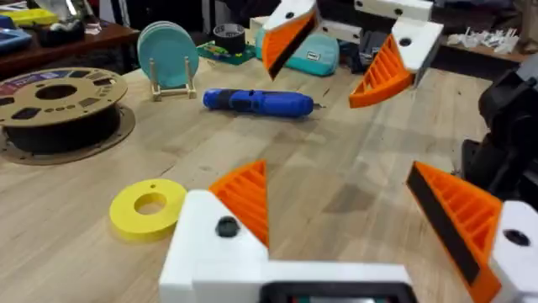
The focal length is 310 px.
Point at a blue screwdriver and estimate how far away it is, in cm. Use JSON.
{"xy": [290, 104], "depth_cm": 55.3}
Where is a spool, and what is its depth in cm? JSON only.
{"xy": [64, 119], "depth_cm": 40.4}
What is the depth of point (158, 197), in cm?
37.9
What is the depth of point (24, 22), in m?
1.247
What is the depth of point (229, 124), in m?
0.549
